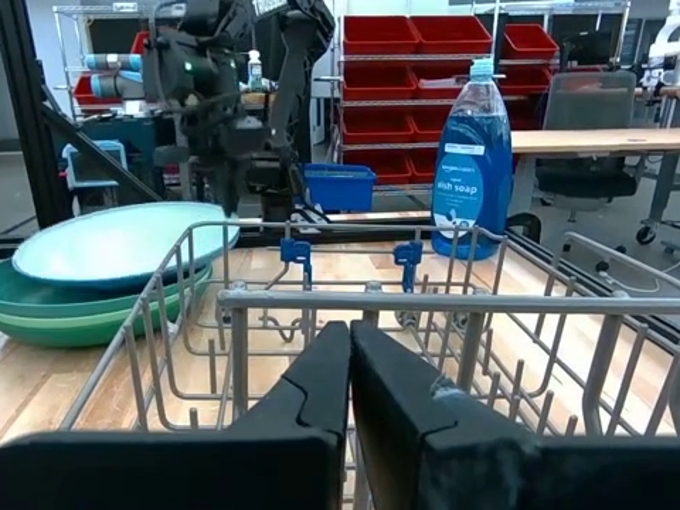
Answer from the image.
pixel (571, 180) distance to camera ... 251.7cm
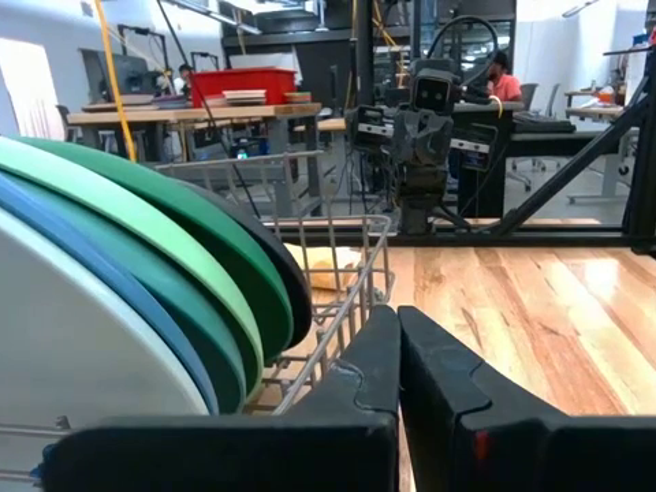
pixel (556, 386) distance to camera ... 37.3cm
